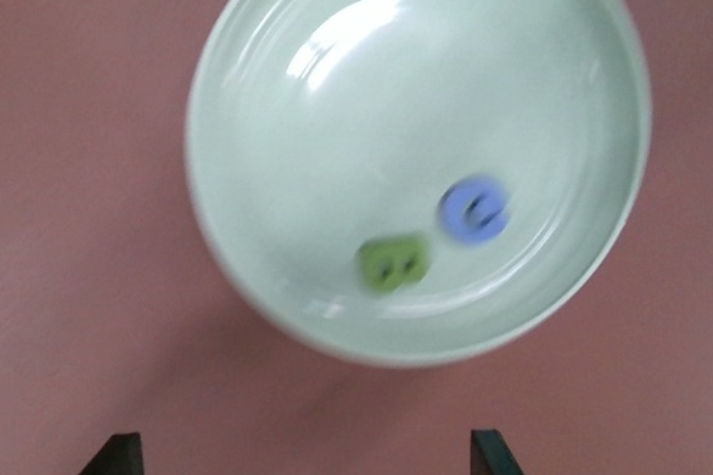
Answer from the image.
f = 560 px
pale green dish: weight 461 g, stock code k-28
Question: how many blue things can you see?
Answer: there's one blue thing.

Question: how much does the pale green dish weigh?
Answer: the pale green dish weighs 461 g.

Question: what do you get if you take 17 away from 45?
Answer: 28

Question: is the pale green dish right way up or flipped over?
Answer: it's right way up.

Question: Do I correct left or right to get aligned with the pale green plate @ x=253, y=63?
Answer: Left.

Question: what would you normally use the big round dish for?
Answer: holding or serving food

